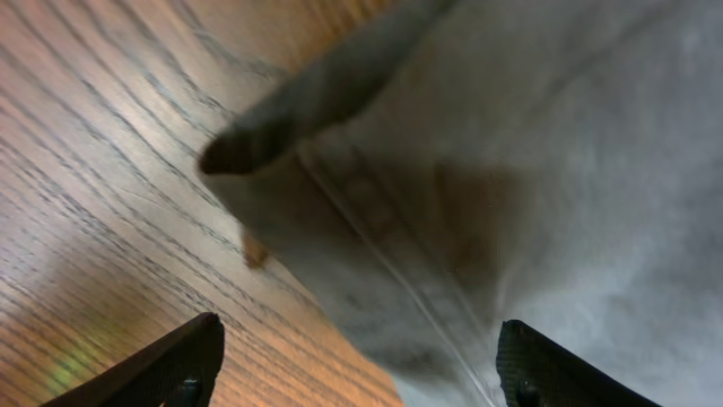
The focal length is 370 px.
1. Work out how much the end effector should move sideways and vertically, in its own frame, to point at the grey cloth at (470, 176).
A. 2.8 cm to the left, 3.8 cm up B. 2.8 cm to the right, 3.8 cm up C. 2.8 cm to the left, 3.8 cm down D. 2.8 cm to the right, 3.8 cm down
B
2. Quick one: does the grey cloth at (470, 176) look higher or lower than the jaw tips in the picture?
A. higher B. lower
A
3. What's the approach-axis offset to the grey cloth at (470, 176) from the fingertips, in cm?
1.4 cm.
